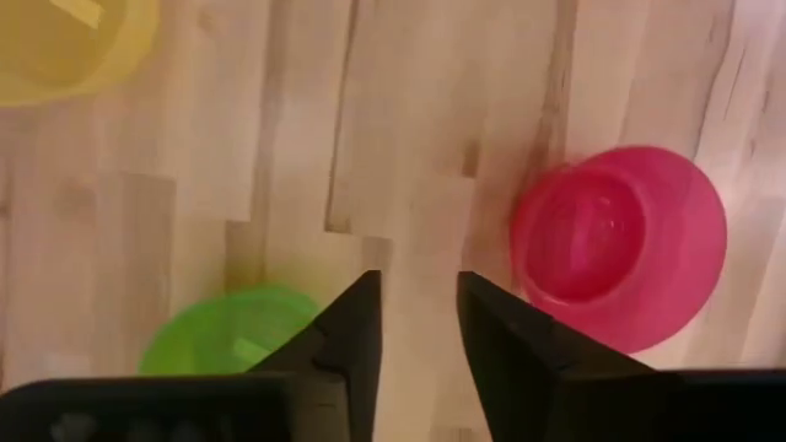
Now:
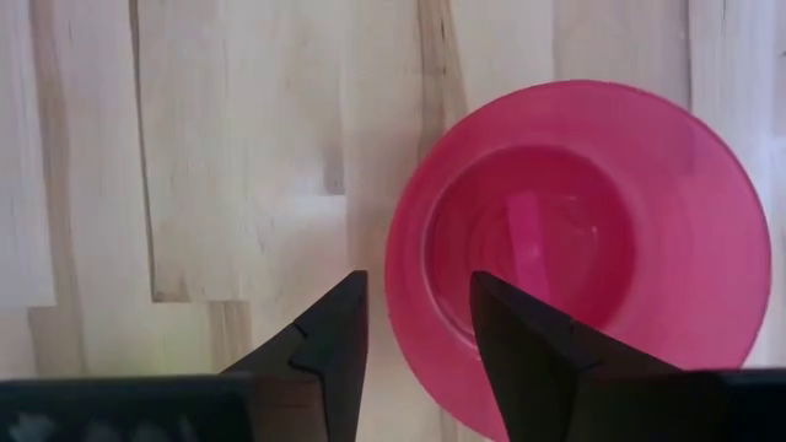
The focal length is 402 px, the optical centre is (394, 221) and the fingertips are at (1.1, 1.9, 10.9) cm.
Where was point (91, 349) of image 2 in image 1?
[270, 258]
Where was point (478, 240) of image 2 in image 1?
[557, 223]
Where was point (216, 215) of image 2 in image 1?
[382, 177]
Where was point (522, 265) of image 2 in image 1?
[575, 244]
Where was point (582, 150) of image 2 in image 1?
[628, 179]
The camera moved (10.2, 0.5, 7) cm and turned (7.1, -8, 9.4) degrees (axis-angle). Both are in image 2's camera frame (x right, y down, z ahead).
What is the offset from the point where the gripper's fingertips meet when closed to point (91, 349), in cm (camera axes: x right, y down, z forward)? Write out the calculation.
Match in image 1: (270, 258)
Lens distortion: small
Without the rotation = (270, 258) rotated by (-7.1, 8, -9.4) degrees = (339, 322)
Disparity in x = 339 - 91 = 248 px
Pixels from centre = 339 - 394 = -55 px
Depth = (focal length * move right - pixels from centre * move ahead) / disparity = (402 * 10.2 - (-55) * 7) / 248 = (4100.4 - (-385)) / 248 = 4485.4 / 248 = 18.1 cm
Right of the camera: about -13.8 cm
Down from the camera: about 5.8 cm
From the fingertips = (right, down, depth) - fingertips = (-13.8, 5.8, 18.1) - (1.1, 1.9, 10.9) = (-14.9, 3.9, 7.2) cm
Between the fingers? no
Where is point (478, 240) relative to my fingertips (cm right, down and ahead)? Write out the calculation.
Match in image 1: (557, 223)
Lens distortion: small
Without the rotation = (557, 223) rotated by (-7.1, 8, -9.4) degrees = (630, 241)
Disparity in x = 630 - 478 = 152 px
Pixels from centre = 630 - 394 = 236 px
Depth = (focal length * move right - pixels from centre * move ahead) / disparity = (402 * 10.2 - 236 * 7) / 152 = (4100.4 - 1652) / 152 = 2448.4 / 152 = 16.1 cm
Right of the camera = (x - centre x) * depth / focal length = (478 - 394) * 16.1 / 402 = 3.4 cm
Down from the camera = (y - centre y) * depth / focal length = (240 - 221) * 16.1 / 402 = 0.8 cm
From the fingertips = (right, down, depth) - fingertips = (3.4, 0.8, 16.1) - (1.1, 1.9, 10.9) = (2.3, -1.1, 5.2) cm
Between the fingers? no
